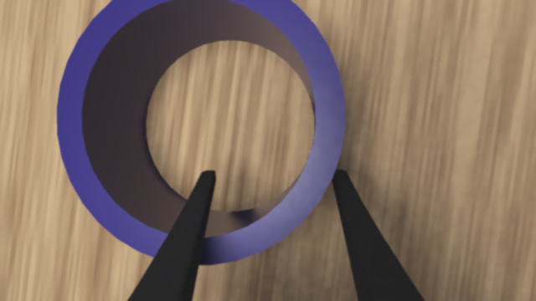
For the gripper to line up with the roll of tape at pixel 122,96, what vertical move in the gripper's own frame is needed?
A: up 2 cm B: down 2 cm
A

To aim at pixel 43,199, where should the TCP go, across and up or down?
A: right 11 cm, down 3 cm B: left 11 cm, down 3 cm C: left 11 cm, up 3 cm D: right 11 cm, up 3 cm
B

fingertips to pixel 210,22 under 4.9 cm?
A: Yes B: No
B

Pixel 143,1: lateral and vertical shift needed to align the TCP?
A: left 4 cm, down 6 cm B: right 4 cm, up 6 cm C: right 4 cm, down 6 cm D: left 4 cm, up 6 cm
D

State whether the roll of tape appears left or right of the gripper.
A: right B: left
B

Give the along-axis distance from the fingertip plane to the roll of tape.
A: 1 cm B: 6 cm C: 2 cm D: 4 cm
C

